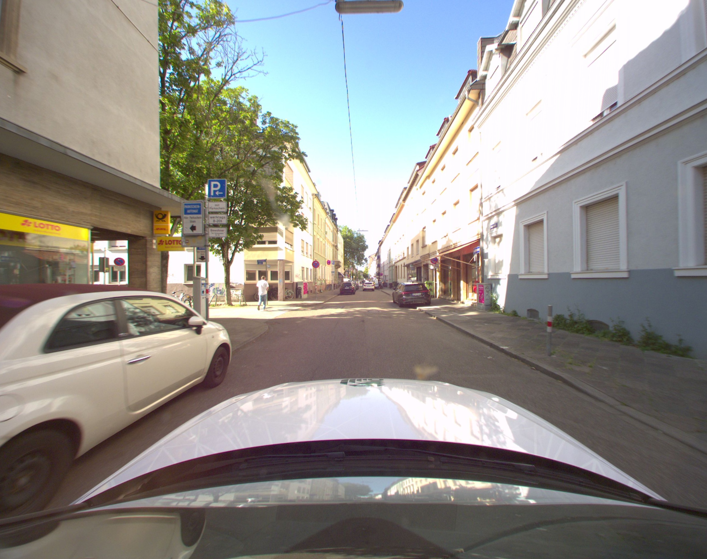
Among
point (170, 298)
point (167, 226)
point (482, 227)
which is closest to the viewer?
point (170, 298)

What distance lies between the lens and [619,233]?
19.7ft

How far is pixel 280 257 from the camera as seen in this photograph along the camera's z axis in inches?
773

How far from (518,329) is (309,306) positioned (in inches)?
440

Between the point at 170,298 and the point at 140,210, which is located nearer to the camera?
the point at 170,298

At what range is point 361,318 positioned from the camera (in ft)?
34.0

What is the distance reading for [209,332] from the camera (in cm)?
373

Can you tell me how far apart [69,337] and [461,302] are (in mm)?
15914

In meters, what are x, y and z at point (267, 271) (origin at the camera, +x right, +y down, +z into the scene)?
(-8.27, -0.59, 24.00)

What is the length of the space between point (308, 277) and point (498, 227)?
20.9 m

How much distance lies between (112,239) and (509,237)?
43.9ft

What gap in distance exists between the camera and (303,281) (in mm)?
23182

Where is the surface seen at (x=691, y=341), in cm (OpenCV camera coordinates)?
(588, 111, 468)

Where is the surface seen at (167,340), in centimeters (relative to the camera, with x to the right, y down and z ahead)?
(-210, 67, 290)

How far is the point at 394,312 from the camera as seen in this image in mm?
12677

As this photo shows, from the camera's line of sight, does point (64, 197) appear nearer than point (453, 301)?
Yes

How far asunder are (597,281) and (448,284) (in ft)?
43.3

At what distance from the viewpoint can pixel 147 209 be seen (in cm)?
729

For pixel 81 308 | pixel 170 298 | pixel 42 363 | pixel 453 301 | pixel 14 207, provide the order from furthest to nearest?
pixel 453 301
pixel 14 207
pixel 170 298
pixel 81 308
pixel 42 363

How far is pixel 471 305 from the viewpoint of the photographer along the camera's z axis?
13952 mm

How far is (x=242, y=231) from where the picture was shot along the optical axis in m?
15.2

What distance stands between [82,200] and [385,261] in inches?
2429
